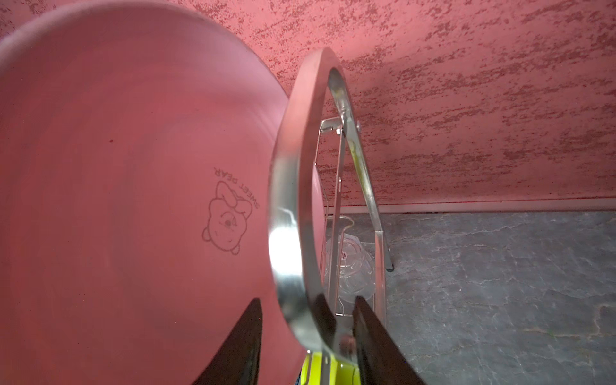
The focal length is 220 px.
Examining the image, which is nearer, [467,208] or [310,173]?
[310,173]

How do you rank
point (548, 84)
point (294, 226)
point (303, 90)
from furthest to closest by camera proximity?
point (548, 84) → point (303, 90) → point (294, 226)

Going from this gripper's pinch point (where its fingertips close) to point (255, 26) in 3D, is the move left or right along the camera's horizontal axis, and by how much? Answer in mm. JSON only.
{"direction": "left", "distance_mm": 63}

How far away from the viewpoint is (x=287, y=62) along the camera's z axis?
0.32 metres

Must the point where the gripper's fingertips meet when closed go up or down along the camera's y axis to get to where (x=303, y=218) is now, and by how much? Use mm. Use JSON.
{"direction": "up", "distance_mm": 41}

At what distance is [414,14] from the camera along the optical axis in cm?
24.5

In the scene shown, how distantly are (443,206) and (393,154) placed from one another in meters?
0.17

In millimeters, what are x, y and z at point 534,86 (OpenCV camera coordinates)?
(295, -121, 276)

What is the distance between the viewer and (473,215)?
0.43 m

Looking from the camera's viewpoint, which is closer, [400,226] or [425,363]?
[425,363]

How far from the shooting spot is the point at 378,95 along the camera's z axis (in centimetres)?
32.6

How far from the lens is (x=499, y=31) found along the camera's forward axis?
24.2 cm

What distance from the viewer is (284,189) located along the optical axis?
7.1cm

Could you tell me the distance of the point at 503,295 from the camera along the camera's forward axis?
343 mm

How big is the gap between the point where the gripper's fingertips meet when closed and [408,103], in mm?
326

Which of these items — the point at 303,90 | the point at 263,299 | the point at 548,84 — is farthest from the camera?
the point at 548,84

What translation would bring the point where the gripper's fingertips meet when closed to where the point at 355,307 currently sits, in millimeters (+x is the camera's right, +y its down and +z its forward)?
(22, -4, -5)

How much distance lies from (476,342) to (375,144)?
12.86 inches

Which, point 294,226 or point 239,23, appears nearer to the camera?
point 294,226

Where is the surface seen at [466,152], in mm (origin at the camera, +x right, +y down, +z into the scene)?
(276, -56, 369)

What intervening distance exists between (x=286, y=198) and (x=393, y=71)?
29.9cm

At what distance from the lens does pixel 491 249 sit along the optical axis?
0.39m

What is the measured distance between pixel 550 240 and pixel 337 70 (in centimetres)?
47.3

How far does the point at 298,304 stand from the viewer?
0.07 meters

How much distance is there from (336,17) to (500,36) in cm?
18.8

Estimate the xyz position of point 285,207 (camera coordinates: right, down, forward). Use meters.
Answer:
(-0.006, 0.006, 0.069)

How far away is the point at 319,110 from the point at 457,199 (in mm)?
488
